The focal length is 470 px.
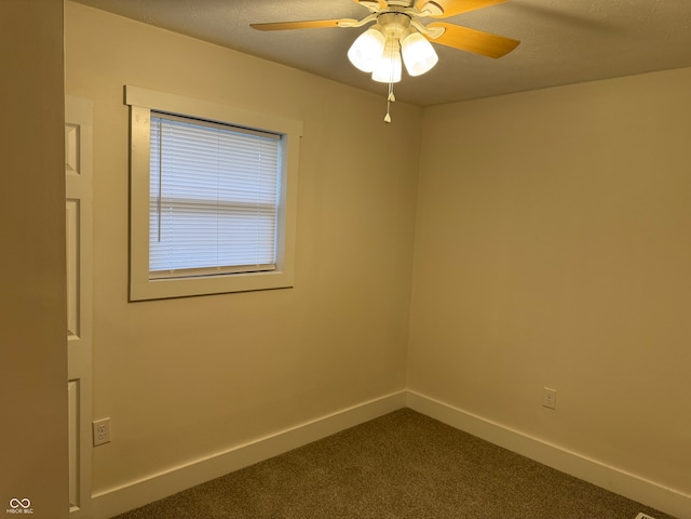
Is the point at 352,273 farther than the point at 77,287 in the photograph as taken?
Yes

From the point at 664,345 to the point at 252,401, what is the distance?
2.35 meters

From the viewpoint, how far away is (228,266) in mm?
2709

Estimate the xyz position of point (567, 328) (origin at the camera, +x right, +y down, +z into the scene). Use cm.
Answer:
(138, 43, 291)

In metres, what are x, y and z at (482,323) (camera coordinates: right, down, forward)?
(0.97, 0.46, 3.32)

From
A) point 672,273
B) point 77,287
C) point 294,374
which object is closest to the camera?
point 77,287

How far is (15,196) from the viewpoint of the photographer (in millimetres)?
835

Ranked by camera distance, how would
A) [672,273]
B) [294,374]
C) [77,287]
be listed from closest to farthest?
[77,287]
[672,273]
[294,374]

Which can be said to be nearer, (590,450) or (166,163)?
(166,163)

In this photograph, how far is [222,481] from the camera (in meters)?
2.64

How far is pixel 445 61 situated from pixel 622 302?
169 centimetres

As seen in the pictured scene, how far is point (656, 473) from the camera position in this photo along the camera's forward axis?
8.53 feet

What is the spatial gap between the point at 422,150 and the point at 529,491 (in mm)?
2411

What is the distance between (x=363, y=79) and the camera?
114 inches

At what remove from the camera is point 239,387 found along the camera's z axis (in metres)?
2.75

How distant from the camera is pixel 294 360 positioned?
119 inches

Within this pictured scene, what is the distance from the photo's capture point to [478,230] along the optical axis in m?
3.32

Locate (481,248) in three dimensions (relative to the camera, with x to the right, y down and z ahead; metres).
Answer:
(0.96, -0.08, 3.31)

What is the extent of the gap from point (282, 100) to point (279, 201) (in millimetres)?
594

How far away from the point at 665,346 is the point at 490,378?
43.3 inches

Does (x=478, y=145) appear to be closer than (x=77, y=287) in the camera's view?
No

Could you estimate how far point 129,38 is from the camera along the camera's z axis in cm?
215

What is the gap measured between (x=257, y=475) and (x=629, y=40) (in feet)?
9.60
